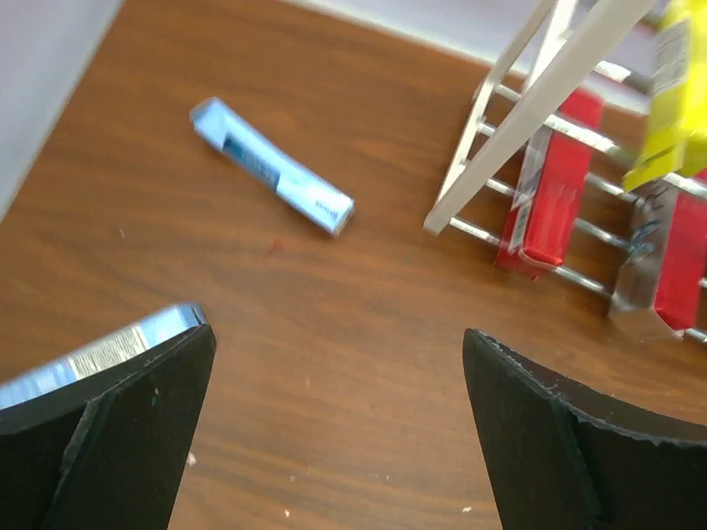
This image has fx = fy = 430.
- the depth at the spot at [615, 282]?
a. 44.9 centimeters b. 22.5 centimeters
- a
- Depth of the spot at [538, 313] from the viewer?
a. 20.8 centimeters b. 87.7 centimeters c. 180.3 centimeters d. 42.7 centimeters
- d
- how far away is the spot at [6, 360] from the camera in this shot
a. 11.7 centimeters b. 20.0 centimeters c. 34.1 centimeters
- c
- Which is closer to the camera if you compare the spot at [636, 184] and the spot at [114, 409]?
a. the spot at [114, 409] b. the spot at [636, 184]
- a
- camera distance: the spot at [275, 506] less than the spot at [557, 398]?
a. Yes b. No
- b
